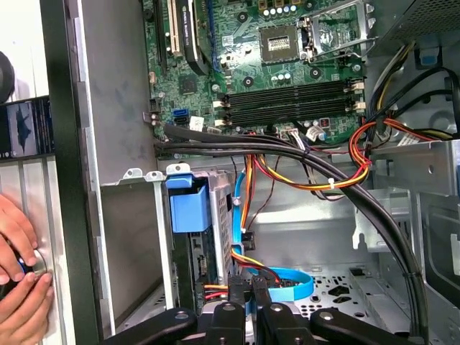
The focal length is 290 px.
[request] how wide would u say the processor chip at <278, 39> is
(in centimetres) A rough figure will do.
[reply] 4cm.
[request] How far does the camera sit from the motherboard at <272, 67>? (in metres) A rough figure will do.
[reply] 0.32m.
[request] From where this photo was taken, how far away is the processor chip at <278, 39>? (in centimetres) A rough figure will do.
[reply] 32cm.
